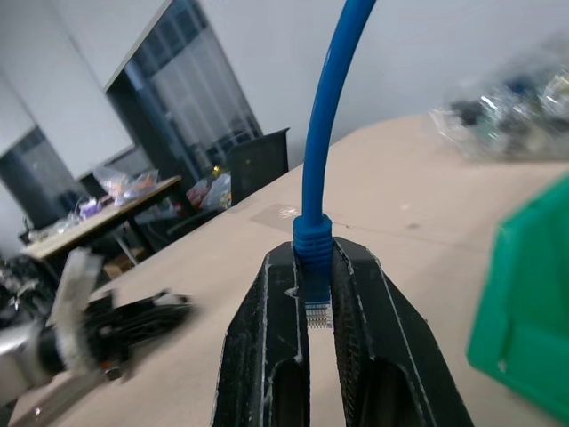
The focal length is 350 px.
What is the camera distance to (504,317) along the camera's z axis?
0.136 metres

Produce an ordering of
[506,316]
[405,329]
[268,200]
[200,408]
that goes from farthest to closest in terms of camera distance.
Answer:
[268,200], [200,408], [506,316], [405,329]

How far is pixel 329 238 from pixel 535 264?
10.5 centimetres

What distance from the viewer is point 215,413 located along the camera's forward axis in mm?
55

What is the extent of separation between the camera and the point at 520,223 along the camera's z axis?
0.467 ft

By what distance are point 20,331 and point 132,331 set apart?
93mm

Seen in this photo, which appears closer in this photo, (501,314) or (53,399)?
(501,314)

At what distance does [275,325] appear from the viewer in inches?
2.45

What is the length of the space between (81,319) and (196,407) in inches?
5.60

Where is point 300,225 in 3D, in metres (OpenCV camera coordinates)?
(0.005, 0.002, 0.088)

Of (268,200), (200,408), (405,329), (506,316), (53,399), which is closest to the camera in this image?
(405,329)

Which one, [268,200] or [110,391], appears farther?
[268,200]

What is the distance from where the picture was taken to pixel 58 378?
377 millimetres

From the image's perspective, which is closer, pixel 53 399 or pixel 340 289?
pixel 340 289

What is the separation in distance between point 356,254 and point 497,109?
358mm

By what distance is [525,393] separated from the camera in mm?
129

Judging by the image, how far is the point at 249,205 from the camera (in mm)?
663

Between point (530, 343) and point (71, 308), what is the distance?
1.069ft

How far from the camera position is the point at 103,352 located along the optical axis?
12.58 inches

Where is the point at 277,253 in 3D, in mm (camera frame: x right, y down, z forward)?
(0, 9, 85)

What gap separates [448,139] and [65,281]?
1.410 feet

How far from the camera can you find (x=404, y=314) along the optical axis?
0.065 m

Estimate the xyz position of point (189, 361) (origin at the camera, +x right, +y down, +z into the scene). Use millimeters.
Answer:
(-76, 122, 298)
